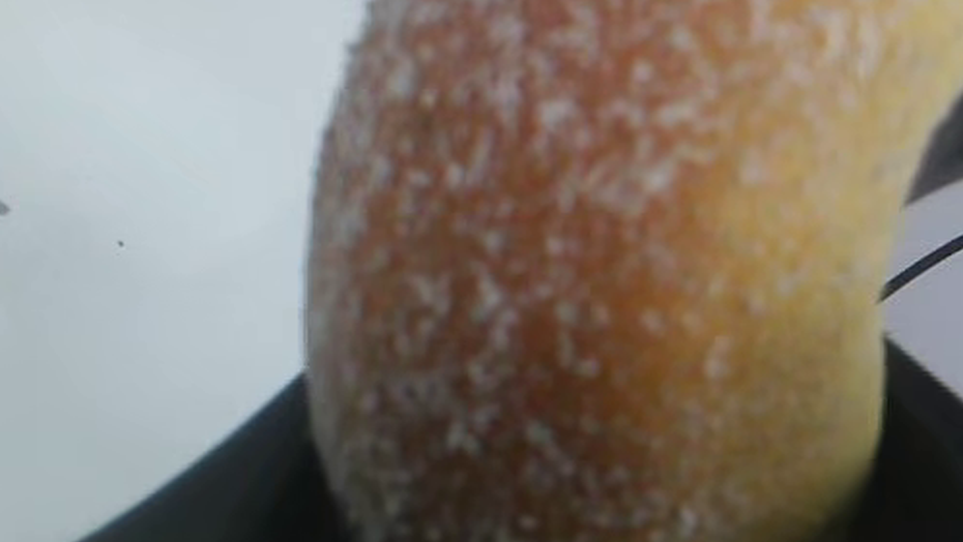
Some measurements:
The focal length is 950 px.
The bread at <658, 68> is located 6.5 centimetres from the end effector's fingertips.
